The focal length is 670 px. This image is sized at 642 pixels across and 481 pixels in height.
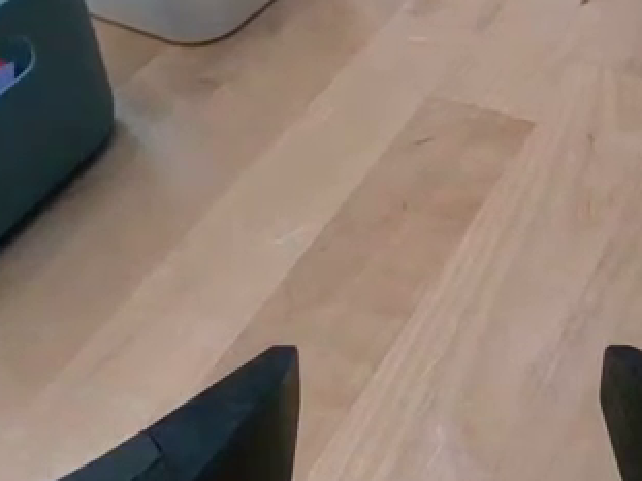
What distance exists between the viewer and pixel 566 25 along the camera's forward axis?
307 mm

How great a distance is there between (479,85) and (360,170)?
70 millimetres

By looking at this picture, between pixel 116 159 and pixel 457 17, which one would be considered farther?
pixel 457 17

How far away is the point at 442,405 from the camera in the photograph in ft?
0.637

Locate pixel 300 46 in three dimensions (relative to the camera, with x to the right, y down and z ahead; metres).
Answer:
(-0.009, -0.094, 0.330)

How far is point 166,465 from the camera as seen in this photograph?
6.9 cm

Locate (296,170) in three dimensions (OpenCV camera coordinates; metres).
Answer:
(-0.009, -0.028, 0.273)

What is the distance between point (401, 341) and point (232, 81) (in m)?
0.166

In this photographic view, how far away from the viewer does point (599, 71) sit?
282mm

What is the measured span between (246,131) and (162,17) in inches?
3.58

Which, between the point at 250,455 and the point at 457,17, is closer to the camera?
the point at 250,455

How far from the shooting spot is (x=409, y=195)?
0.253 m

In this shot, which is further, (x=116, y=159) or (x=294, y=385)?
(x=116, y=159)

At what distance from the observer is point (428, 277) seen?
226mm

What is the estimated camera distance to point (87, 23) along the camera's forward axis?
272 mm

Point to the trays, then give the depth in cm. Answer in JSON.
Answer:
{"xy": [27, 168], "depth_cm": 26.6}

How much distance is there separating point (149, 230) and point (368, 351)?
10.4 cm

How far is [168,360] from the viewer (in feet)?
0.731
